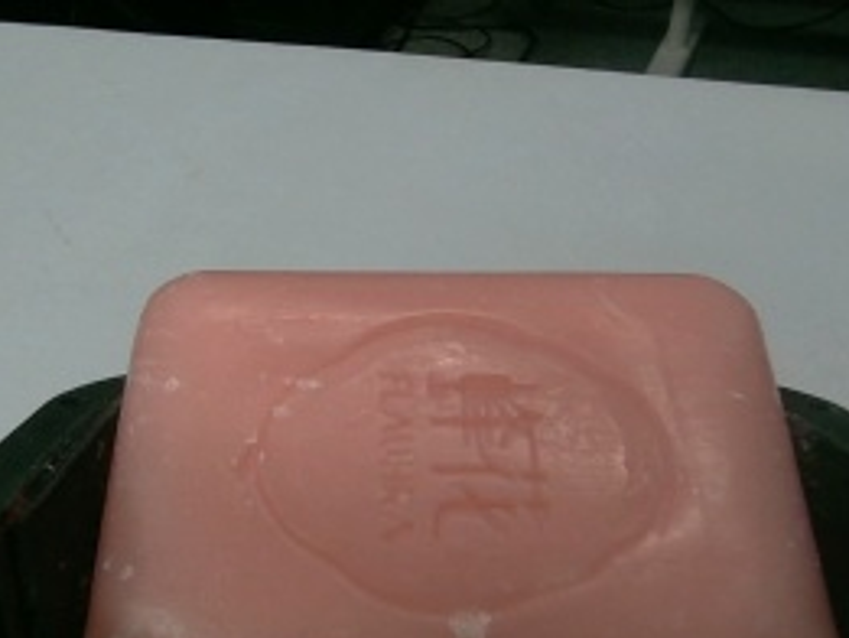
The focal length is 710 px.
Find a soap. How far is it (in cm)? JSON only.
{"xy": [457, 522], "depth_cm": 7.2}
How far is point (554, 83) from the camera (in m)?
0.356
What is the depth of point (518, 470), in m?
0.074
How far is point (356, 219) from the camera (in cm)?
31.6
